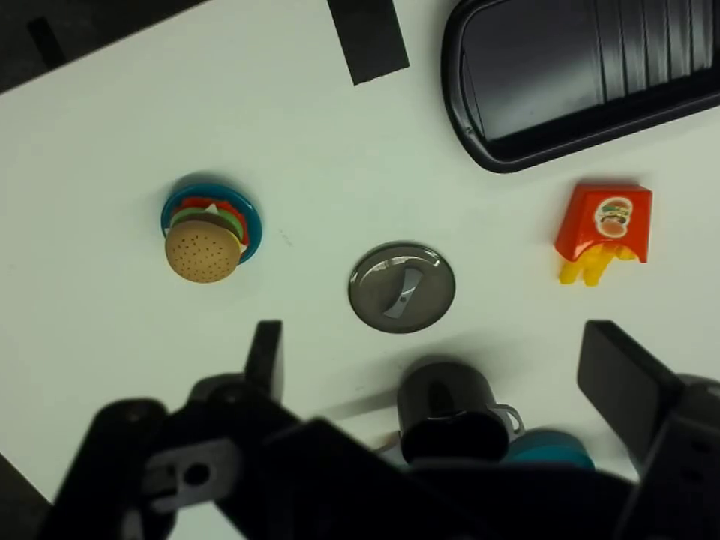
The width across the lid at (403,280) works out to 112mm.
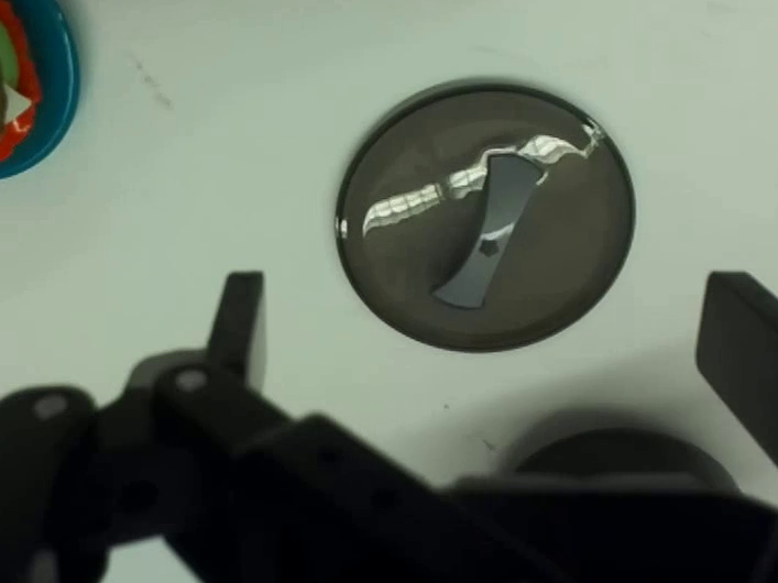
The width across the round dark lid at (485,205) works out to 112mm.
